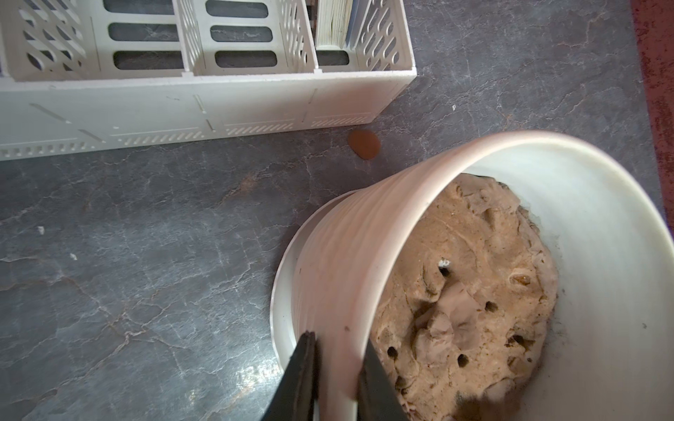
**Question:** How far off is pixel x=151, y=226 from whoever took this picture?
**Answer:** about 20.3 centimeters

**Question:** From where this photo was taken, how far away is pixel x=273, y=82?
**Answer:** about 15.5 centimeters

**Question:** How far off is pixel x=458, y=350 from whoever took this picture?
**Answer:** about 13.5 centimeters

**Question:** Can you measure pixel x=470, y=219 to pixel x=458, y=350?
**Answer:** about 7.1 centimeters

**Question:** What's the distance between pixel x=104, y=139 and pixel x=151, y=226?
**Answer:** about 7.1 centimeters

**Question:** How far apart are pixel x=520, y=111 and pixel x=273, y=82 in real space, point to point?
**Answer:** about 36.8 centimeters

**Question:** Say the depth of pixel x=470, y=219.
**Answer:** about 14.2 centimeters

